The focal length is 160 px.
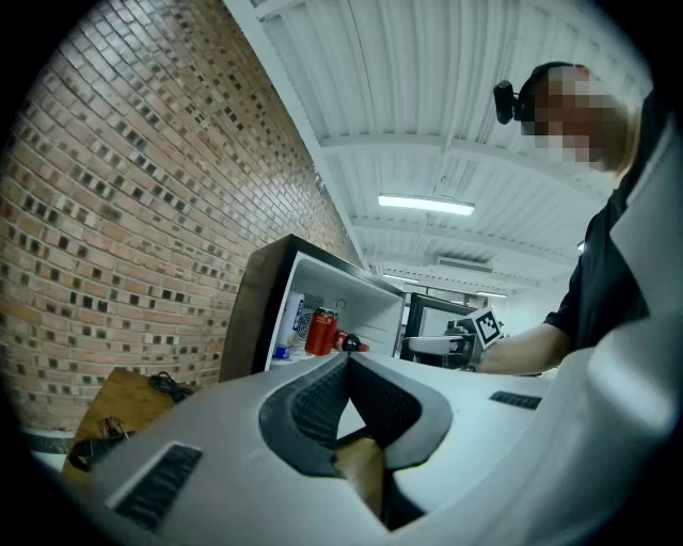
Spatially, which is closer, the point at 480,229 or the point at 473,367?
the point at 473,367

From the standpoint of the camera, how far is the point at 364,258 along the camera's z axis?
4.030m

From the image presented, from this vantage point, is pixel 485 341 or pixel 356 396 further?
pixel 485 341

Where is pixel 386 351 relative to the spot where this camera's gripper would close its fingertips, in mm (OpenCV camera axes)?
(130, 200, 365)

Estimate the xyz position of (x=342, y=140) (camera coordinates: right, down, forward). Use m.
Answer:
(-0.018, -1.529, 1.553)

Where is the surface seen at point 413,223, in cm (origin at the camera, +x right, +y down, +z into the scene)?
(136.6, -95.8, 293.2)

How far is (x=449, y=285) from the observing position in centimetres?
396.6

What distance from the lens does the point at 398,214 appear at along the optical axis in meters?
2.810

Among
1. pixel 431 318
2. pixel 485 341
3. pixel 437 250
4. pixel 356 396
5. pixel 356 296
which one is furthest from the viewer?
pixel 437 250

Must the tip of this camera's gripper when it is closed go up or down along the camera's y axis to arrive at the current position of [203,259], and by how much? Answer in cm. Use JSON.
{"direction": "up", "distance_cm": 12.6}

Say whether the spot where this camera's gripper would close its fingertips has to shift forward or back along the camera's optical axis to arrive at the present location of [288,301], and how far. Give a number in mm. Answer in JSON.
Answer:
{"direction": "forward", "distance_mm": 196}

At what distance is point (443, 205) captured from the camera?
1667 millimetres

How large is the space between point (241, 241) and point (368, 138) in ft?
5.515

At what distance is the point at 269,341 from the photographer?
0.743 feet

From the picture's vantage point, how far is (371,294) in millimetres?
524

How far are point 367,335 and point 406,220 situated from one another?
9.450ft

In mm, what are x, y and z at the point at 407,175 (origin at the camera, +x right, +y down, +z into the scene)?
(857, -1312, 1902)

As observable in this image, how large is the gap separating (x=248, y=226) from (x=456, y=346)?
1.243m

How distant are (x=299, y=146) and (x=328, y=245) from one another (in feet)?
4.319

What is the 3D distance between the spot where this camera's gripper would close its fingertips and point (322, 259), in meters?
0.211

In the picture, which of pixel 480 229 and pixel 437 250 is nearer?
pixel 480 229

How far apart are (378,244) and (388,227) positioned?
2.821 feet

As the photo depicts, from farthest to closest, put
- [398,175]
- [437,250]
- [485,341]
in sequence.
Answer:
1. [437,250]
2. [398,175]
3. [485,341]

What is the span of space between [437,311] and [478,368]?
0.282m

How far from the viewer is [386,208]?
2721mm

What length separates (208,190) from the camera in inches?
26.69

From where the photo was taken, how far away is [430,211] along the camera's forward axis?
8.031 feet
